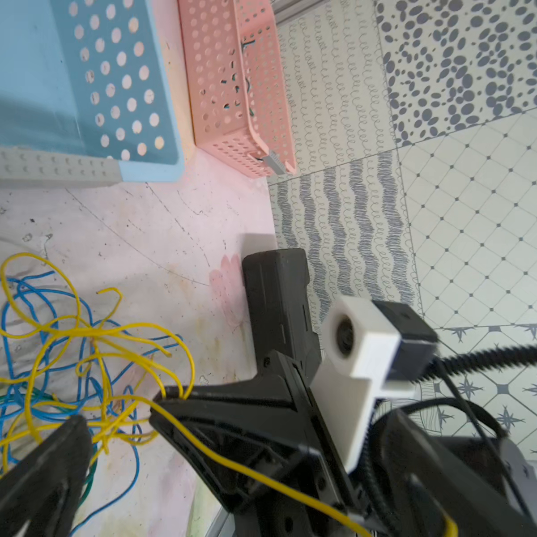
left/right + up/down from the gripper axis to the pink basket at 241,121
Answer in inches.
The gripper should go 0.2 inches right and 2.5 inches up.

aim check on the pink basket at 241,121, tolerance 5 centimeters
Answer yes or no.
No

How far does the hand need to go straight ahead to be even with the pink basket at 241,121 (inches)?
I'd say 13.0 inches.

